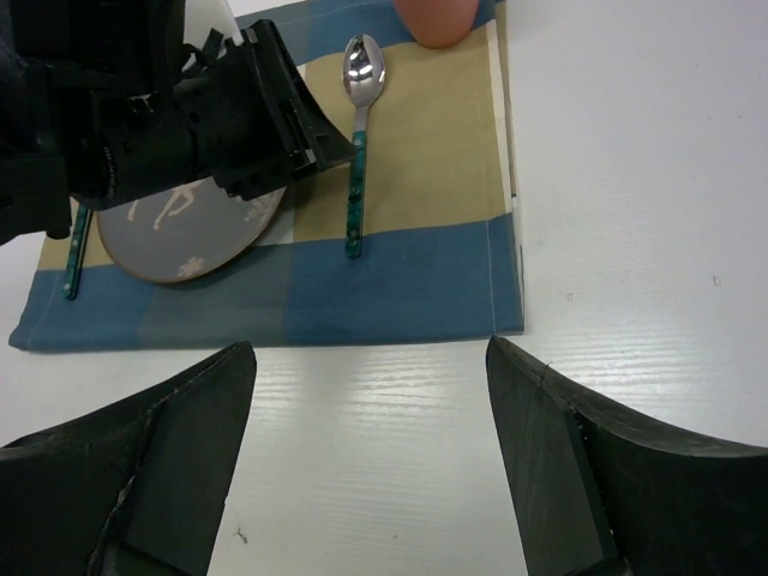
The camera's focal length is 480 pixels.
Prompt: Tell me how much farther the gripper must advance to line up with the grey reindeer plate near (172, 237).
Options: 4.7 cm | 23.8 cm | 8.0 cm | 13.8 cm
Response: 23.8 cm

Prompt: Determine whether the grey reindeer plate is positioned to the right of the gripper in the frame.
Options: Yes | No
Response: No

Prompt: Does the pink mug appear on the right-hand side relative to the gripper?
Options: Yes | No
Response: Yes

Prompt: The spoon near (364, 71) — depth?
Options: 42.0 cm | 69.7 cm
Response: 42.0 cm

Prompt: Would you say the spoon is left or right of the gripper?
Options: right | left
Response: left

